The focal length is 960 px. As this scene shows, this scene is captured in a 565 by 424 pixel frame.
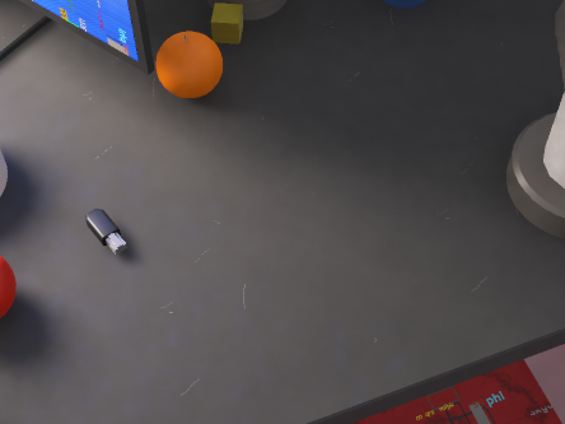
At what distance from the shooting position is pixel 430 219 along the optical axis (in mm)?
822

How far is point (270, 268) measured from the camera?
0.795 metres

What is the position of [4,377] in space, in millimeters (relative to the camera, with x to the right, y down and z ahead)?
(-217, 129, 738)

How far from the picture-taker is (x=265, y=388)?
2.398 ft

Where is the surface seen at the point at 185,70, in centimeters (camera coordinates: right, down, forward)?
(-8.8, -12.7, 86.1)

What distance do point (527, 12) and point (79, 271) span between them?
1.686 feet

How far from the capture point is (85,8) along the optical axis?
0.786m

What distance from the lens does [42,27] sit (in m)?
0.963

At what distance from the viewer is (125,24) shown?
765 mm

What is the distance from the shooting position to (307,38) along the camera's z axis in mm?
949

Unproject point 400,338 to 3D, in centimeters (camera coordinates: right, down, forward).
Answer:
(9.3, 10.0, 75.6)

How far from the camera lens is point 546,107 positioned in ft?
2.934

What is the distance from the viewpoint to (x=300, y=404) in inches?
28.49
